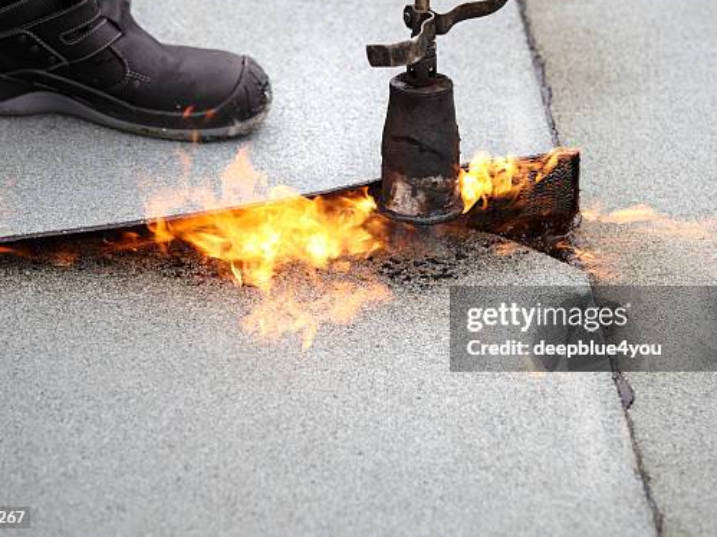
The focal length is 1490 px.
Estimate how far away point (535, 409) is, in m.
1.092
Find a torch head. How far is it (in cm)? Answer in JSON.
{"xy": [421, 152], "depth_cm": 119.9}
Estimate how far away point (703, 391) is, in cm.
112.4
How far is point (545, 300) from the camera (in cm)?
119.4
